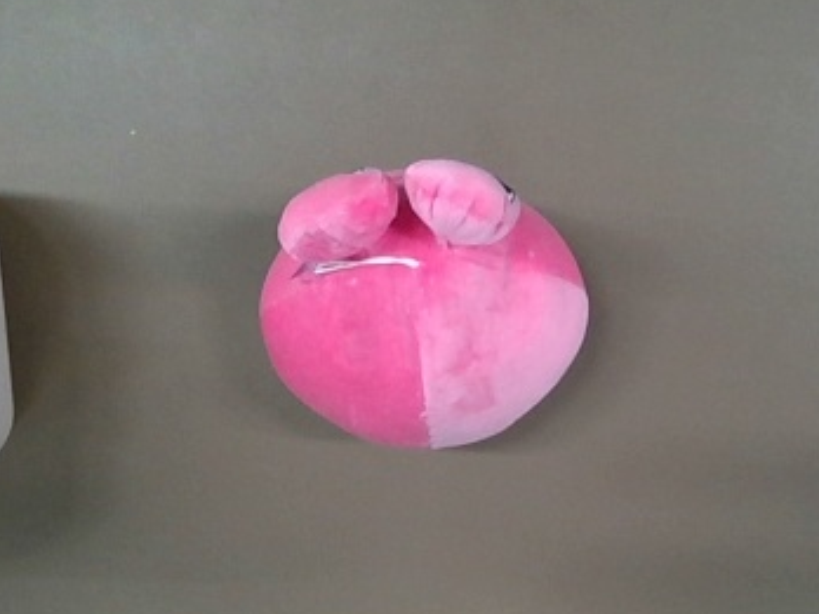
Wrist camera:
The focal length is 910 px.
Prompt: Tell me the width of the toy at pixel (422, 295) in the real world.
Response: around 18.4 cm

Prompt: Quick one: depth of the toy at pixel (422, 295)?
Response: around 45.9 cm

